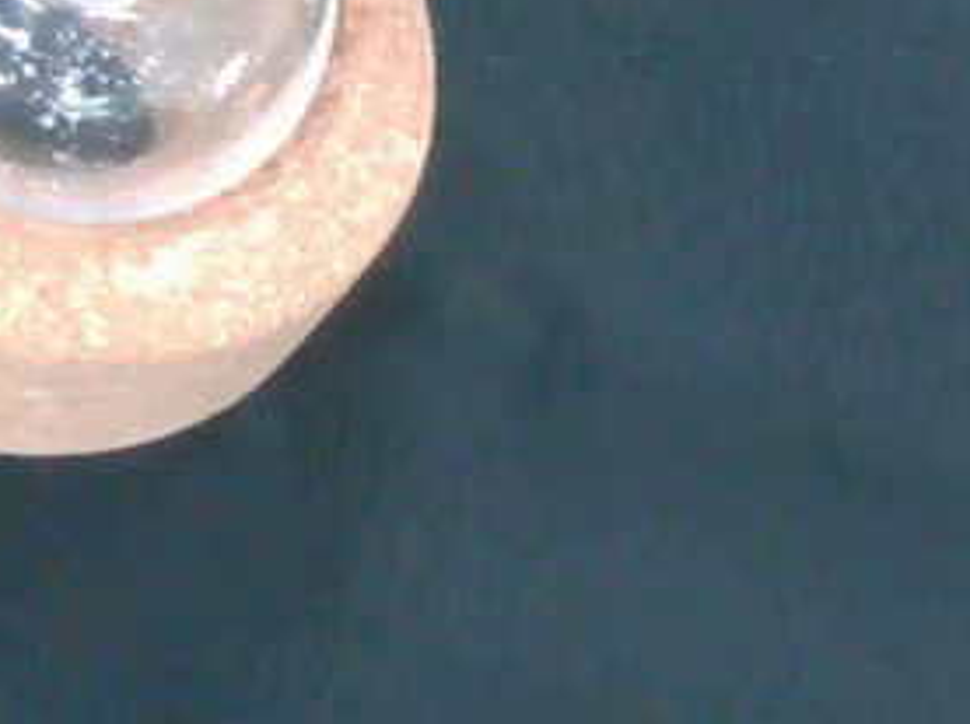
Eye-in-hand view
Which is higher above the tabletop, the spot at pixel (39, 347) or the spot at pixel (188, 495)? spot at pixel (39, 347)
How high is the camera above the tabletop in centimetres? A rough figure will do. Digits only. 22
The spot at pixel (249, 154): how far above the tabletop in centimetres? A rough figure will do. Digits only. 3
